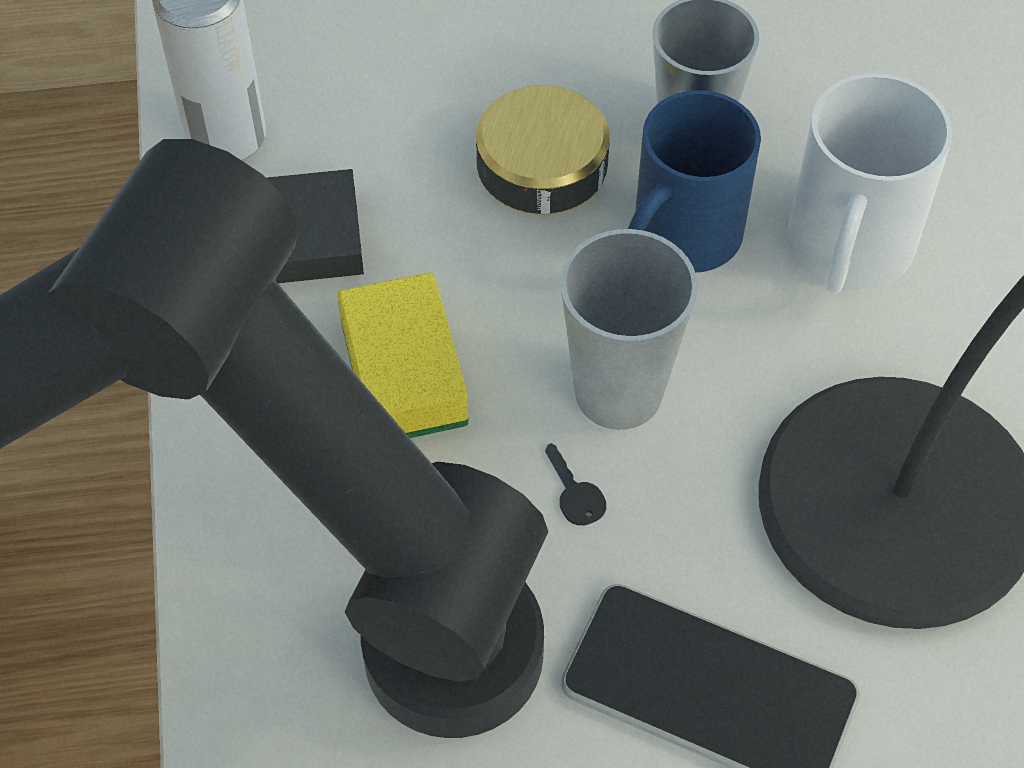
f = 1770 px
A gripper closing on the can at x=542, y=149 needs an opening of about 8cm.
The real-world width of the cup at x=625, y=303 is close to 7cm.
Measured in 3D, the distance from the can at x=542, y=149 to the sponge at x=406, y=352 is 17cm.
